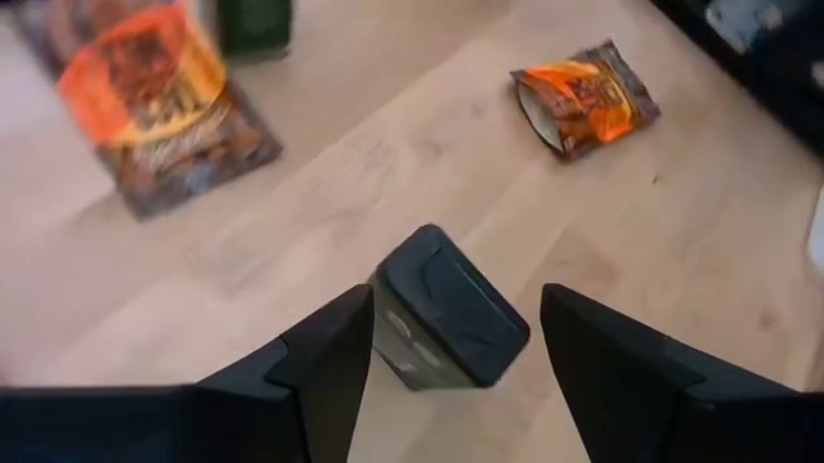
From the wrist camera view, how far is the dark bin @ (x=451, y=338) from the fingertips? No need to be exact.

0.04 meters

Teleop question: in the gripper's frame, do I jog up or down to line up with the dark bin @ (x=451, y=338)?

down

